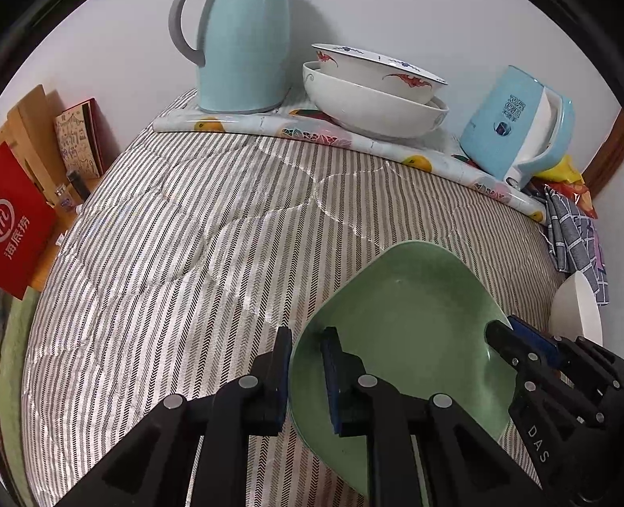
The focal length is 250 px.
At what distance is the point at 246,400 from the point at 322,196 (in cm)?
18.1

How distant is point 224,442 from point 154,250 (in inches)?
6.45

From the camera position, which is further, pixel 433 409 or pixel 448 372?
pixel 448 372

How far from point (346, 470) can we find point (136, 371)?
0.464ft

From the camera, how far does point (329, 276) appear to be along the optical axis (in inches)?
6.89

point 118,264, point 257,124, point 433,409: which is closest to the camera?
point 433,409

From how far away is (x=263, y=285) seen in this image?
0.164 meters

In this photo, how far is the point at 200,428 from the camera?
0.059m

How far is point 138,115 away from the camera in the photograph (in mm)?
377

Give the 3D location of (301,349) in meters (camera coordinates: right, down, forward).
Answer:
(-0.005, 0.044, 0.105)

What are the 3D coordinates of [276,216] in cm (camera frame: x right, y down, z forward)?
(-2.9, -3.0, 19.7)

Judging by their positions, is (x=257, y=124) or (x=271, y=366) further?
(x=257, y=124)

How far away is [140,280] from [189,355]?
0.234 feet

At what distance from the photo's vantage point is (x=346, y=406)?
6.8 cm

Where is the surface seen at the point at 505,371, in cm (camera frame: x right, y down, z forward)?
(13.5, 7.7, 11.5)

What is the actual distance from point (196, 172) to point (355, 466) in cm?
26.4

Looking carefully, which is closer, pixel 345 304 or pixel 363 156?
pixel 345 304

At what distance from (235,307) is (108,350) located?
4.07 inches

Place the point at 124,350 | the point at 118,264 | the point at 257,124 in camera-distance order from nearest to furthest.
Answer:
1. the point at 124,350
2. the point at 118,264
3. the point at 257,124

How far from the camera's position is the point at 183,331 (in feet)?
0.452

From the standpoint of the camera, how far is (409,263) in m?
0.146

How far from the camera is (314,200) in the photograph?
21.2 centimetres

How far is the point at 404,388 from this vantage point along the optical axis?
0.126 meters
